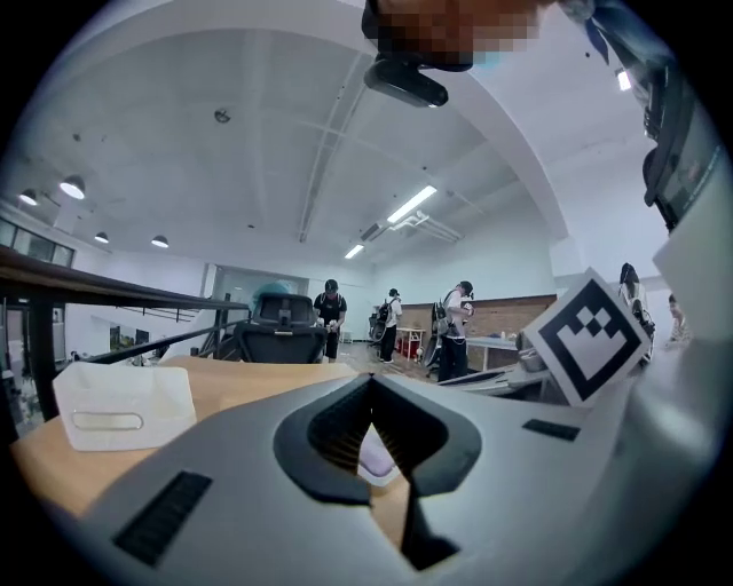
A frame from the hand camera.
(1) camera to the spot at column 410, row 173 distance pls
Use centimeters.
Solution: 256.6 centimeters.
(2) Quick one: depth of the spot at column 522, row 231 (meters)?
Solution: 2.198 meters.
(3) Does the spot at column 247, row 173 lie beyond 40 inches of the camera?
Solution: Yes.
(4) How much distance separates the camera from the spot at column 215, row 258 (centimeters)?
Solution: 445.0 centimeters.
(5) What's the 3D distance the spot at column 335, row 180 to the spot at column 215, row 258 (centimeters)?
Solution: 460.4 centimeters.
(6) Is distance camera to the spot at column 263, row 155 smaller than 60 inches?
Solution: No.
